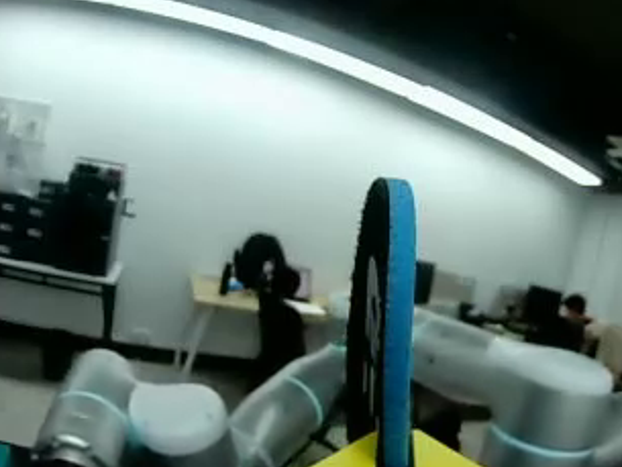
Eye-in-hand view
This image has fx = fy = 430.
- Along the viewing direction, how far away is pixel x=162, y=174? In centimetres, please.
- about 294.2 centimetres
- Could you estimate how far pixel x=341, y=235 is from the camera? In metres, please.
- about 3.437 metres
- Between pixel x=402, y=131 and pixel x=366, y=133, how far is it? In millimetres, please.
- about 343 millimetres
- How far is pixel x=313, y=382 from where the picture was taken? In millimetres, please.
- about 596 millimetres
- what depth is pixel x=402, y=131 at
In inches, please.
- about 138.8 inches
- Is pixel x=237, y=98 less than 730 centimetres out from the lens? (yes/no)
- yes
